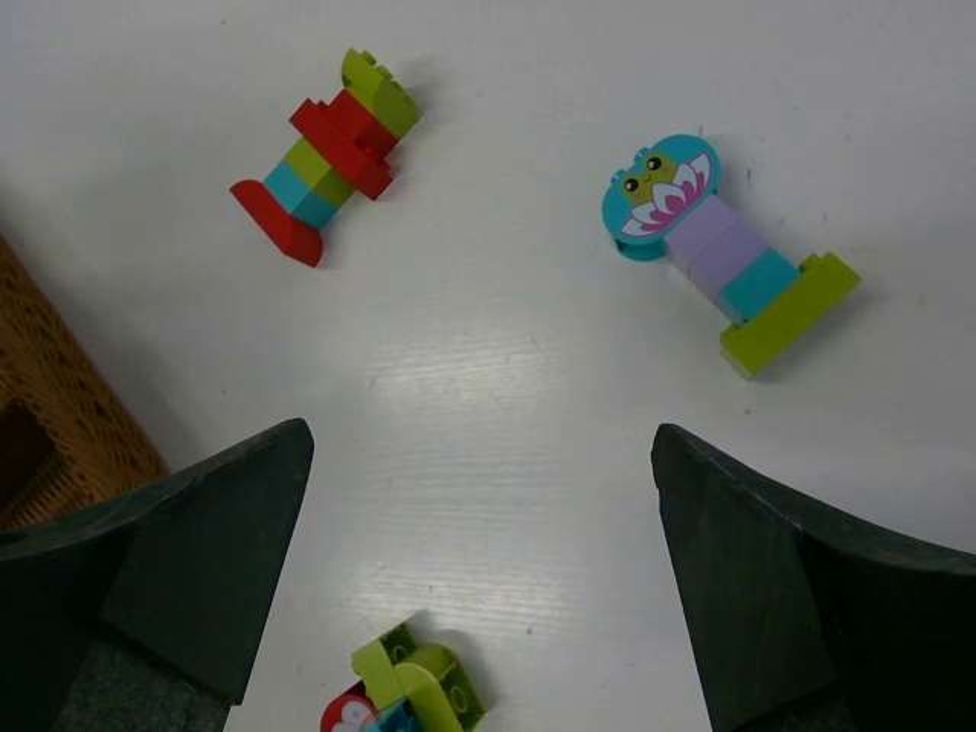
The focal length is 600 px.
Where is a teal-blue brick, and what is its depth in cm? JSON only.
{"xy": [748, 296], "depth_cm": 27.5}
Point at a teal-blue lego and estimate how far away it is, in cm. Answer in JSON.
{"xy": [673, 176], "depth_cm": 29.1}
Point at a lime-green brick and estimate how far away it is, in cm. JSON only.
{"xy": [321, 176], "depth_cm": 35.1}
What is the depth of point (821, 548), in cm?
7.4
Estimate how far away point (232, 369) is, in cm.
39.1
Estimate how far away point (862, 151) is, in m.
0.297
